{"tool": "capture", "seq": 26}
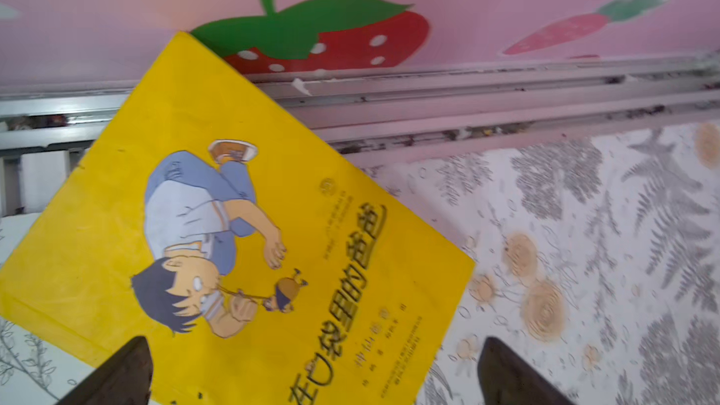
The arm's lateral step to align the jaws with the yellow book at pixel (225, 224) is 4.4cm left.
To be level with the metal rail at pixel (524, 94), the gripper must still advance 21.0cm.
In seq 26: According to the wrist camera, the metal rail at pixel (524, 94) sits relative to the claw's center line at 1.2cm up.
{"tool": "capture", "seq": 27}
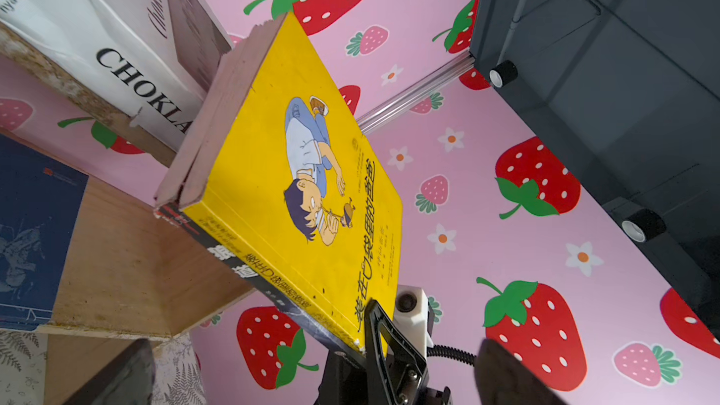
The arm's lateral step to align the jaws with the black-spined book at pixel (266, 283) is 2.4cm left.
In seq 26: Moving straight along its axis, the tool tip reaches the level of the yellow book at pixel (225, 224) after 7.7cm.
